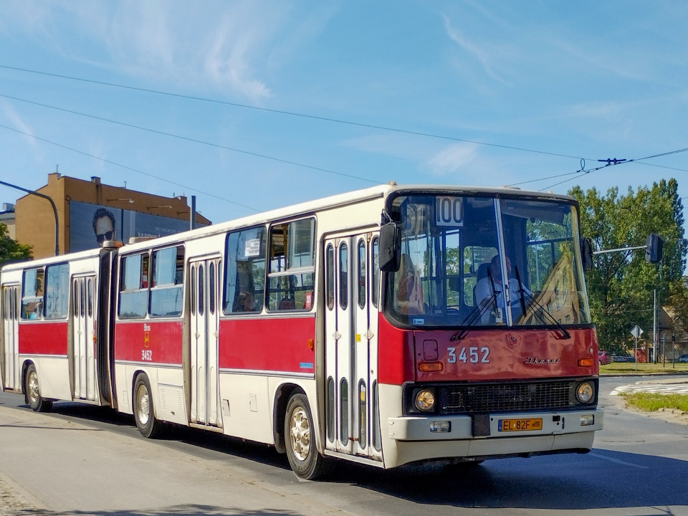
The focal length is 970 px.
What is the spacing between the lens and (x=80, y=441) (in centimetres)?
1429

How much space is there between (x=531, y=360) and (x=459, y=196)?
5.87ft

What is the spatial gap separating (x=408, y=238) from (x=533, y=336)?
1.59 meters

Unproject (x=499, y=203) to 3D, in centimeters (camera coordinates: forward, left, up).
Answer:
(1011, -161, 56)

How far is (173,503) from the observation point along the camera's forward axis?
9.06 m

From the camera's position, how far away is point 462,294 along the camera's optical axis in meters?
9.56

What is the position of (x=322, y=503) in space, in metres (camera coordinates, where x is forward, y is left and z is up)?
(9.35, 0.21, -2.36)

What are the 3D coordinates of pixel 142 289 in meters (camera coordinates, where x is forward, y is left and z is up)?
(16.14, 3.37, -0.53)

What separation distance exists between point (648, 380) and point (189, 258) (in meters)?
29.9

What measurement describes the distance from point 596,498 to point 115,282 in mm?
10288

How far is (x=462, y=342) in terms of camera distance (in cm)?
933

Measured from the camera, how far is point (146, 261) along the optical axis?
16041 mm

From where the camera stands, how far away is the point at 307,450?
1083 cm

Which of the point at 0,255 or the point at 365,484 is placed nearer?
the point at 365,484

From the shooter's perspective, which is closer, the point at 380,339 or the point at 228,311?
the point at 380,339

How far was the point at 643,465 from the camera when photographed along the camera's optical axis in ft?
39.7

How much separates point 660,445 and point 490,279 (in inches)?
254

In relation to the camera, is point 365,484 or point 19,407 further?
point 19,407

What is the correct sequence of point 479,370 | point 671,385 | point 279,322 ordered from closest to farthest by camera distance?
point 479,370, point 279,322, point 671,385

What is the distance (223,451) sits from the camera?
45.3 ft

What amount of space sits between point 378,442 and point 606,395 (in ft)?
66.5

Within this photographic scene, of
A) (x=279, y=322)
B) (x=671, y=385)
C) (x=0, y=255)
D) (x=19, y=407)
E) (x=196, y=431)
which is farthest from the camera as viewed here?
(x=0, y=255)

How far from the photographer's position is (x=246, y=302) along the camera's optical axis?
12.4 metres
